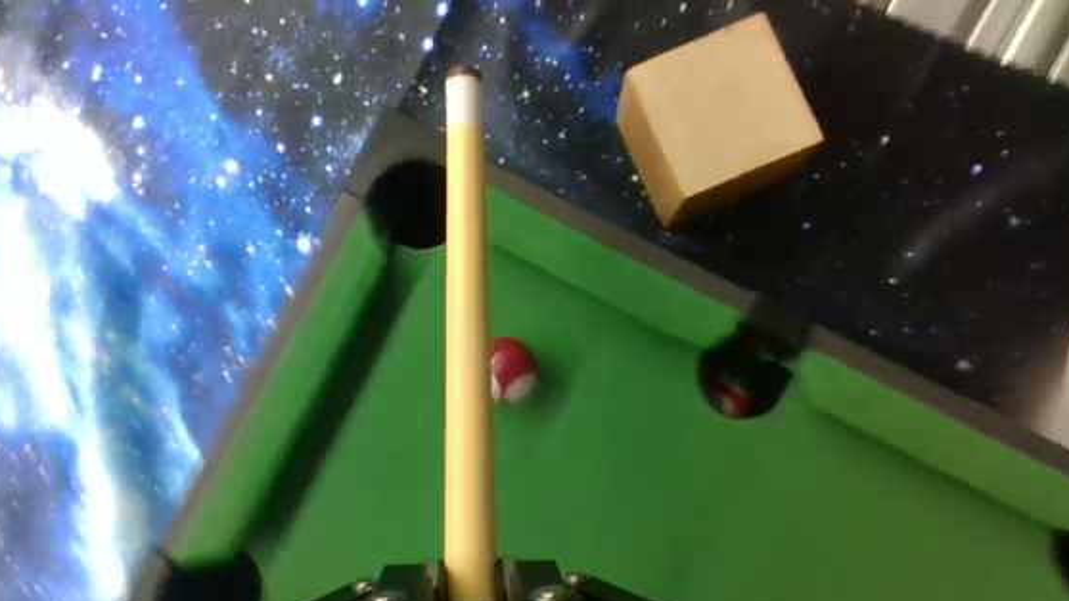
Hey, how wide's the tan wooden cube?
2.9 in

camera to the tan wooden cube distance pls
13.3 in

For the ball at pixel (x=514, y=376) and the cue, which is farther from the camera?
the ball

